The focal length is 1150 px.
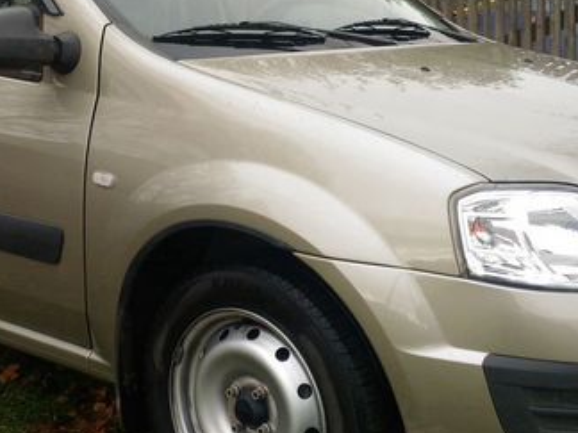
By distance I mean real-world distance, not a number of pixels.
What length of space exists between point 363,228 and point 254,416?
63cm

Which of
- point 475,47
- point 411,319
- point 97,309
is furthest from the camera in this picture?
point 475,47

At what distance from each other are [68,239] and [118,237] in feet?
0.69

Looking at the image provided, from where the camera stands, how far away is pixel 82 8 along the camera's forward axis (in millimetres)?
3193

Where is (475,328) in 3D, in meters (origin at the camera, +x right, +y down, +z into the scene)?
(0.40, 0.24, 2.55)

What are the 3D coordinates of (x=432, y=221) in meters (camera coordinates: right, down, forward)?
(0.31, 0.01, 2.57)

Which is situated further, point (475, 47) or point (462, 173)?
point (475, 47)

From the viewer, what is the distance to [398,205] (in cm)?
260

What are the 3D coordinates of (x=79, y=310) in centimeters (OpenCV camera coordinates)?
(-59, 27, 325)

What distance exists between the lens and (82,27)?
3.17 meters

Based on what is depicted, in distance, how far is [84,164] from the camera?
3.11m

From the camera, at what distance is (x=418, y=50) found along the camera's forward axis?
3.58 meters

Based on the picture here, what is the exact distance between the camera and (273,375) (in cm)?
287

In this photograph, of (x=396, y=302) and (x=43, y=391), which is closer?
(x=396, y=302)

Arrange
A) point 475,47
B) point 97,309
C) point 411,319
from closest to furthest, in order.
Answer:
1. point 411,319
2. point 97,309
3. point 475,47

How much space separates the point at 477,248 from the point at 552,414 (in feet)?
1.28

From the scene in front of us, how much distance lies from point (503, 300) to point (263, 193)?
613 mm

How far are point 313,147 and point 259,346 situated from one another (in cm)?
53

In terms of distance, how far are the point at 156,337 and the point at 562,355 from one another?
1081 millimetres

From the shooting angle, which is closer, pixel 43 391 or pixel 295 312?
pixel 295 312

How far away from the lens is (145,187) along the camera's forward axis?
2.98m

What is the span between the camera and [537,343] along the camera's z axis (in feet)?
8.31

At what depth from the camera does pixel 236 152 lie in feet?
9.29
